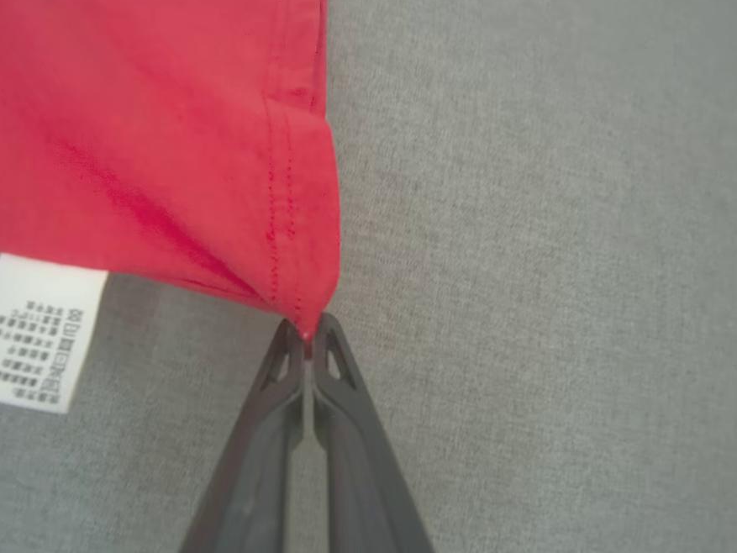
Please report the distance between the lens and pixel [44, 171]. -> 13.1 cm.
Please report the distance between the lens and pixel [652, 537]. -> 16.5 cm.
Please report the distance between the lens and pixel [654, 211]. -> 20.6 cm.
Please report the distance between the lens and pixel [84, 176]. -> 13.5 cm.
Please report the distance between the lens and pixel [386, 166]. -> 17.1 cm.
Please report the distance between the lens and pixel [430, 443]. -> 15.0 cm.
